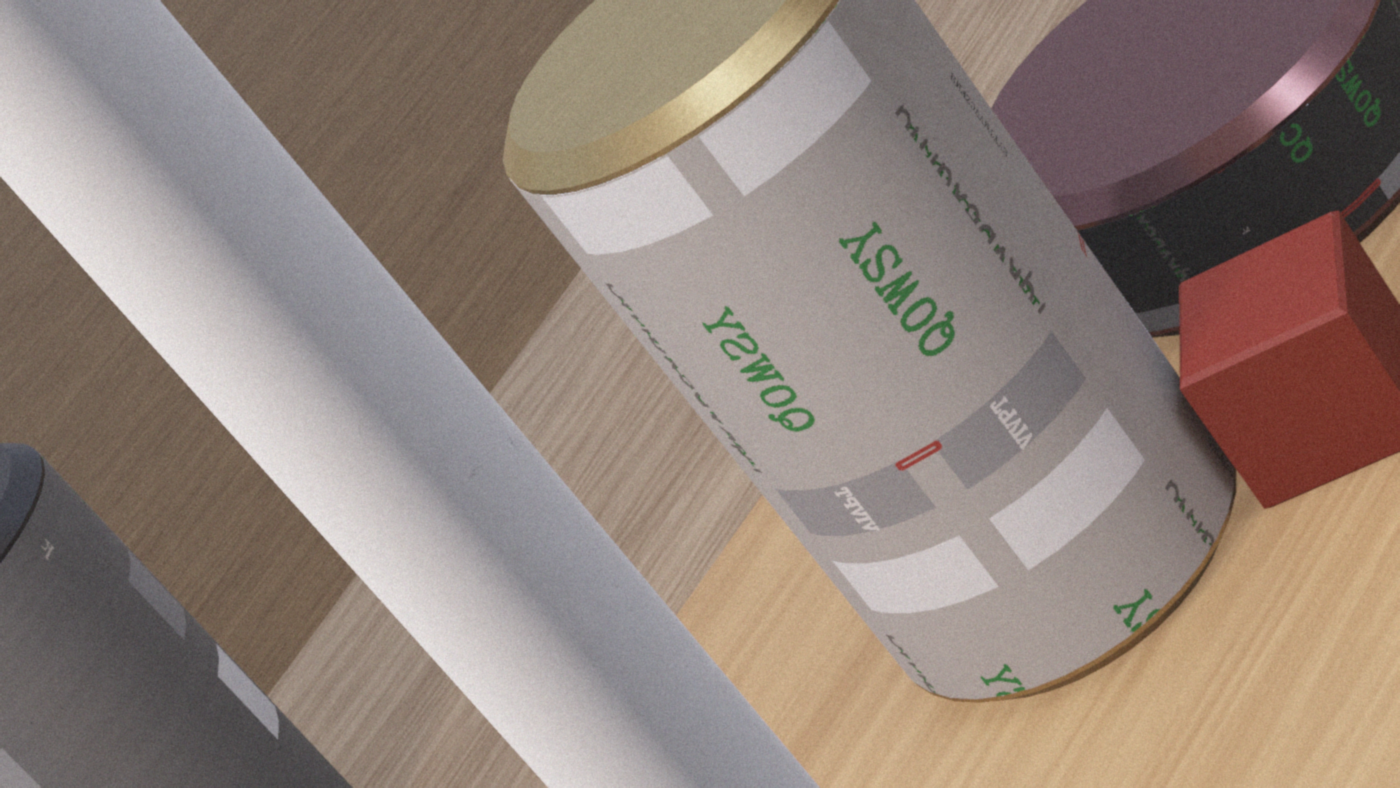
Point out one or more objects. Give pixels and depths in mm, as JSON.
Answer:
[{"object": "can", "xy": [1209, 129], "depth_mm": 538}]

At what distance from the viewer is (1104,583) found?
491mm

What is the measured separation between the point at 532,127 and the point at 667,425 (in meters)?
0.229

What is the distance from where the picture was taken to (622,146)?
0.453 m

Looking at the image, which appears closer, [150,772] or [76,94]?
[76,94]

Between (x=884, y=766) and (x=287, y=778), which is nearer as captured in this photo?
(x=884, y=766)

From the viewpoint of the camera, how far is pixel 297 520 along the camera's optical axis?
7.796 feet

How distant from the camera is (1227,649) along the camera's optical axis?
0.486 m

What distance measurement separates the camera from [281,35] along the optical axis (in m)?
3.354

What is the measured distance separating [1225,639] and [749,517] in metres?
0.140

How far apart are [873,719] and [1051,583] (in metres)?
0.055

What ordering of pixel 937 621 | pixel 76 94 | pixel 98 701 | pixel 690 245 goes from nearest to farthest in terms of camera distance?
pixel 76 94, pixel 690 245, pixel 937 621, pixel 98 701

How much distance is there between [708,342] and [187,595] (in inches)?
77.53

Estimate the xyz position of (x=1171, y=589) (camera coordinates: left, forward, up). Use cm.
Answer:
(-7.5, 49.6, -3.1)

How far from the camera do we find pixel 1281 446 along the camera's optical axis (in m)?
0.499

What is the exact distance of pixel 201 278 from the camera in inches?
8.55

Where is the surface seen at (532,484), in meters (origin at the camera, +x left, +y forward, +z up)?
(0.012, 0.233, -0.007)

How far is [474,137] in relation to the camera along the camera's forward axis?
276.8 cm
